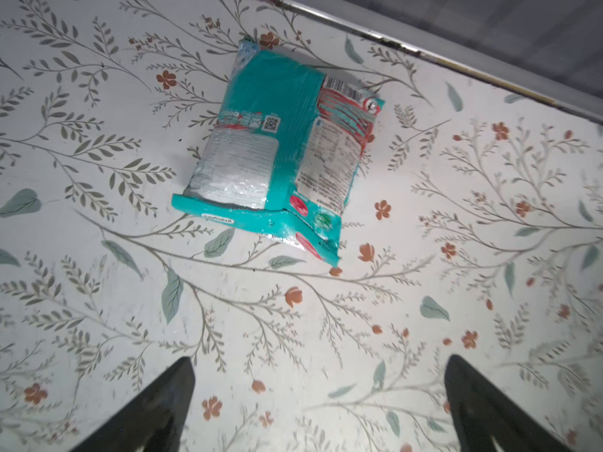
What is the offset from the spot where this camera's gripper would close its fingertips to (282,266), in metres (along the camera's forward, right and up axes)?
(0.128, -0.021, 0.018)

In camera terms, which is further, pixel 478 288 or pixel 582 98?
pixel 582 98

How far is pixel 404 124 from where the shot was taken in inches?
9.26

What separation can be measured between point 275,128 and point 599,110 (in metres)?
0.358

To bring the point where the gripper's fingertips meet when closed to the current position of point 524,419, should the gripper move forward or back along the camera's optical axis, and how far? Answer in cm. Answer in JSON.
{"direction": "back", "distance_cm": 3.3}

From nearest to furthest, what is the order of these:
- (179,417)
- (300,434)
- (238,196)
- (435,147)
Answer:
1. (179,417)
2. (238,196)
3. (300,434)
4. (435,147)

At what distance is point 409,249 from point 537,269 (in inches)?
5.40

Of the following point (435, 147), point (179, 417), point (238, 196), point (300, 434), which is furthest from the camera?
point (435, 147)

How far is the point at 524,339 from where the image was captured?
0.765 ft

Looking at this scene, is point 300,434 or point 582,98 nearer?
point 300,434

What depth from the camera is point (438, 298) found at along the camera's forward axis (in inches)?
9.02

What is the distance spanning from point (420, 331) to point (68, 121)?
1.115 feet

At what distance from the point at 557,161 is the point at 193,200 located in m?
0.349

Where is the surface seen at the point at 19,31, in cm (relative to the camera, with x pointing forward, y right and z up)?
(21.7, -22.2, 14.4)

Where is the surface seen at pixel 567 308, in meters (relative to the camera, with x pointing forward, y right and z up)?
(0.238, 0.269, -0.078)

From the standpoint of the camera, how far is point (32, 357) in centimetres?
20.6

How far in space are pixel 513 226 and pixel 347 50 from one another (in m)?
0.227

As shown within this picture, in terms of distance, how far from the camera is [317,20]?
9.29 inches

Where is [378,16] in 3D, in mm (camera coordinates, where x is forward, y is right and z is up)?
(249, 78, 196)

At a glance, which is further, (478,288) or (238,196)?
(478,288)

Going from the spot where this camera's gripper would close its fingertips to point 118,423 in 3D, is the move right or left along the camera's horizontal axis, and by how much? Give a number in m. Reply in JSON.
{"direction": "left", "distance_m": 0.052}

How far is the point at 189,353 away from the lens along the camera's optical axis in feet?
0.699

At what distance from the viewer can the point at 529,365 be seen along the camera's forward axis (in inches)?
9.14

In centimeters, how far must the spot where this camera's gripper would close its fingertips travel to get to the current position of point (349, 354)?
14.4

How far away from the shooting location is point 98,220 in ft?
0.700

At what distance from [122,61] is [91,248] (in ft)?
0.476

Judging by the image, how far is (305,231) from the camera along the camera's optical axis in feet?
0.657
